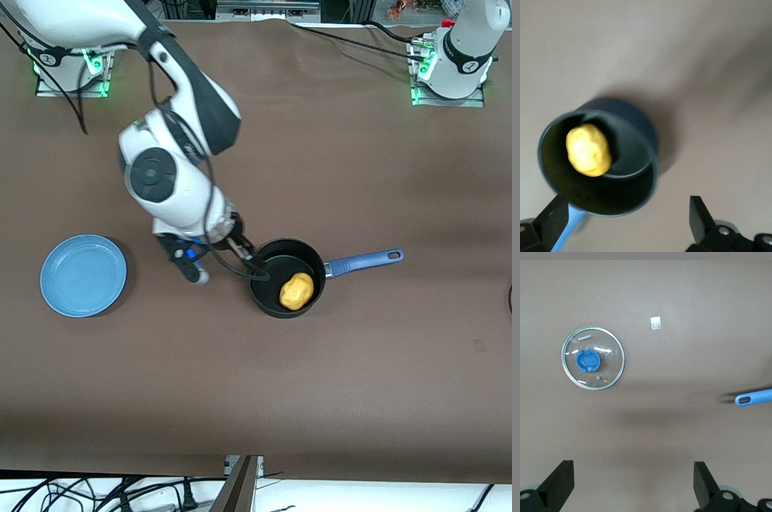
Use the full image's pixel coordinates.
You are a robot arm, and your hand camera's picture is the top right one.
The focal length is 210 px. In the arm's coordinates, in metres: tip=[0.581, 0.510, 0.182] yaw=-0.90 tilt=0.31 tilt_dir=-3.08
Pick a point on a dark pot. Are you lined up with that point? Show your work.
Dark pot: at (632, 150)
Going straight down, the gripper lands at: (649, 143)
Gap right in the picture ≈ -0.041 m
Gap up in the picture ≈ -0.055 m
Picture right, in the arm's axes = (cos(yaw), sin(yaw)) = (cos(-0.90), sin(-0.90)) = (0.622, -0.783)
Picture up, in the arm's axes = (-sin(yaw), cos(yaw)) = (0.783, 0.622)
Move = gap right × picture right + gap up × picture up = -0.041 × (0.622, -0.783) + (-0.055) × (0.783, 0.622) = (-0.069, -0.002) m
New position = tip + move = (0.581, 0.510) + (-0.069, -0.002) = (0.512, 0.508) m
Distance to move = √((-0.069)² + (-0.002)²) = 0.069 m
Lined up (within 0.02 m)? 0.069 ≥ 0.02, so no
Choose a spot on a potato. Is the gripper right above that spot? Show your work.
Potato: at (588, 150)
Going straight down, the gripper lands at: (649, 143)
Gap right in the picture ≈ -0.090 m
Gap up in the picture ≈ -0.026 m
Picture right, in the arm's axes = (cos(yaw), sin(yaw)) = (cos(-0.90), sin(-0.90)) = (0.622, -0.783)
Picture up, in the arm's axes = (-sin(yaw), cos(yaw)) = (0.783, 0.622)
Move = gap right × picture right + gap up × picture up = -0.090 × (0.622, -0.783) + (-0.026) × (0.783, 0.622) = (-0.076, 0.054) m
New position = tip + move = (0.581, 0.510) + (-0.076, 0.054) = (0.505, 0.564) m
Distance to move = √((-0.076)² + 0.054²) = 0.093 m
Lined up (within 0.02 m)? 0.093 ≥ 0.02, so no
